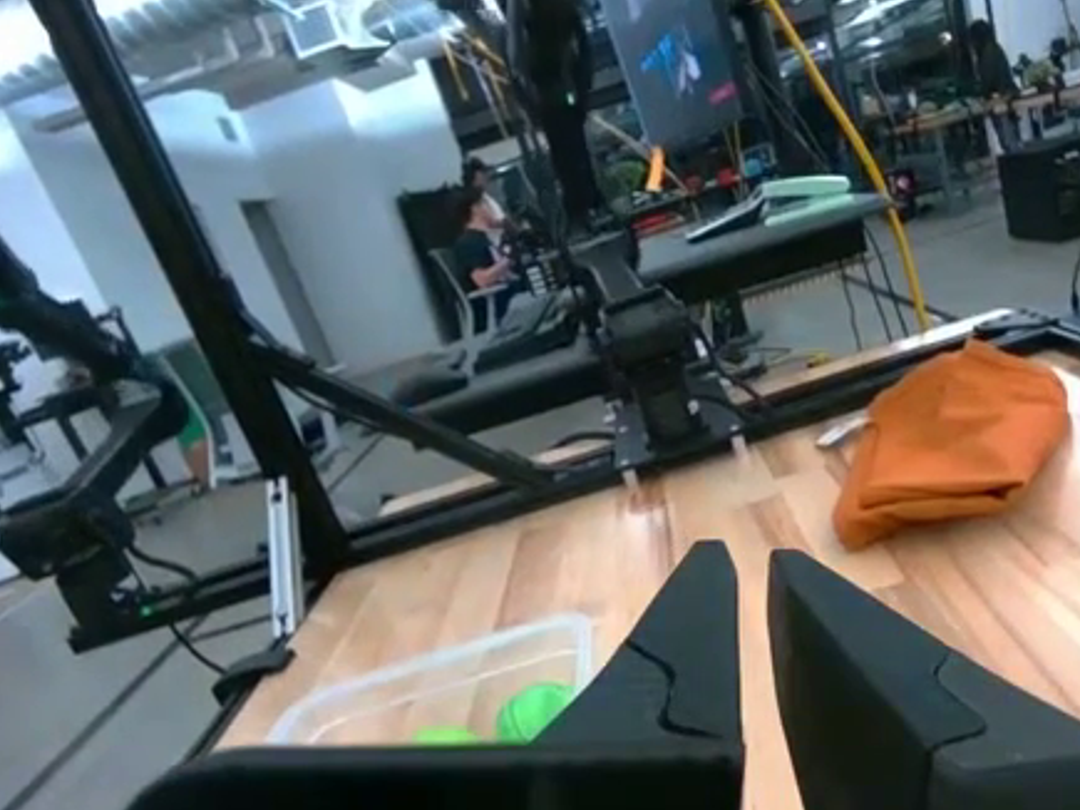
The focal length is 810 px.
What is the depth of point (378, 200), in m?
5.10
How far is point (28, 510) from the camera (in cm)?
75.9
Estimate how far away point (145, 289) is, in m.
4.40
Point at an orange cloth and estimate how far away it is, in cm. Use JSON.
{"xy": [967, 428], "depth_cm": 58.5}
